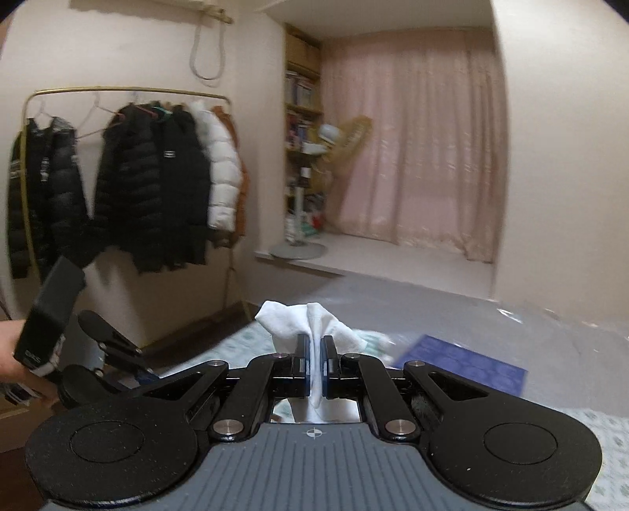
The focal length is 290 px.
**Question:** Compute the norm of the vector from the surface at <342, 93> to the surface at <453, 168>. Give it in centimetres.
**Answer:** 109.8 centimetres

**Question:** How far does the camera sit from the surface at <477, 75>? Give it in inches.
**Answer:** 59.2 inches

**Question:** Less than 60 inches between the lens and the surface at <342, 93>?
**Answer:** no

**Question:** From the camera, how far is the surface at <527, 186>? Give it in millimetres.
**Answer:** 1010 millimetres

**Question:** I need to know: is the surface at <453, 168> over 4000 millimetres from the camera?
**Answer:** no

